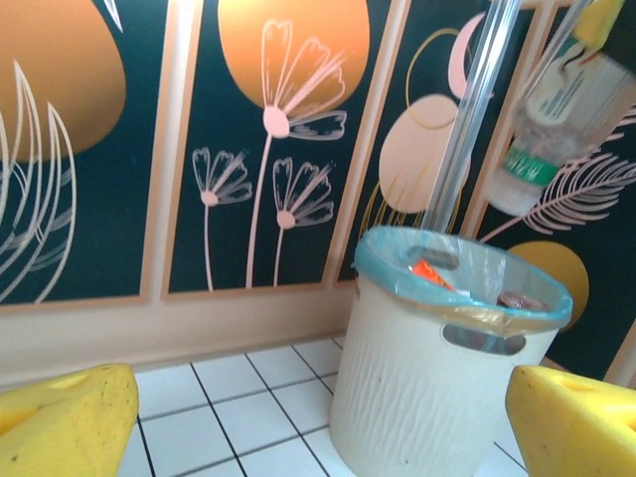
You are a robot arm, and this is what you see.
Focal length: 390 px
(1) how far to the bin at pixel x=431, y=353 from the fingertips
Solution: 360 mm
